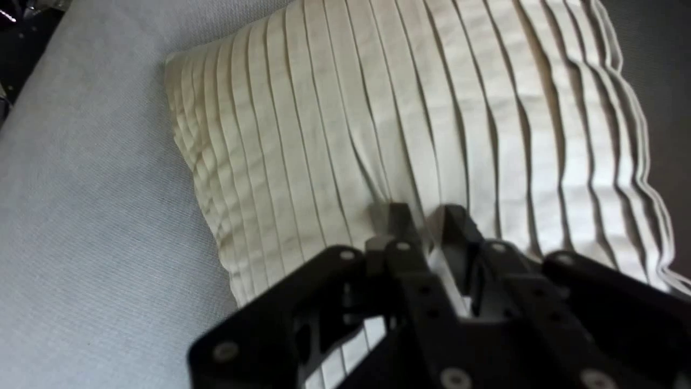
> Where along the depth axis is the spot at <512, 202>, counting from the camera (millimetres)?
It's roughly 177mm from the lens.
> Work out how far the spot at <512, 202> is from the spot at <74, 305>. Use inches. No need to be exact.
It comes to 17in.
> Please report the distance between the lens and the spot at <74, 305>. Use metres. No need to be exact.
I'd estimate 0.40m.
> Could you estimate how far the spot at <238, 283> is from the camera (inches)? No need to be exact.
Close to 9in.
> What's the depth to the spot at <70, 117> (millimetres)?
Looks like 388mm.
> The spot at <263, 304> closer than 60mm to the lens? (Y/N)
N.
